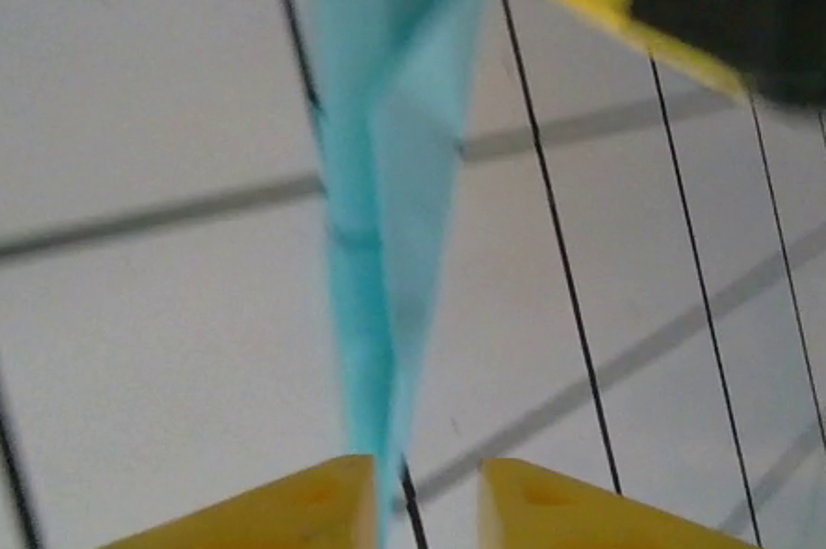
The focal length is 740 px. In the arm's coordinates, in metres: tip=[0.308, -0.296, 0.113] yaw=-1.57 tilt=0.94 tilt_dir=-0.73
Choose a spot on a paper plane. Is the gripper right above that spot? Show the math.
Paper plane: pixel (390, 147)
Going straight down, the gripper lands at: (116, 432)
Error right in the image ≈ 0.080 m
Error up in the image ≈ 0.085 m
Image right, in the arm's axes = (cos(yaw), sin(yaw)) = (cos(-1.57), sin(-1.57)) = (0.001, -1.000)
Image up, in the arm's axes = (-sin(yaw), cos(yaw)) = (1.000, 0.001)
Move = error right * image right + error up * image up = 0.080 * (0.001, -1.000) + 0.085 * (1.000, 0.001) = (0.085, -0.080) m
New position = tip + move = (0.308, -0.296) + (0.085, -0.080) = (0.393, -0.376) m
Length of the move = sqrt(0.085^2 + (-0.080)^2) = 0.117 m
Lined up (within 0.02 m)? 0.117 >= 0.02, so no
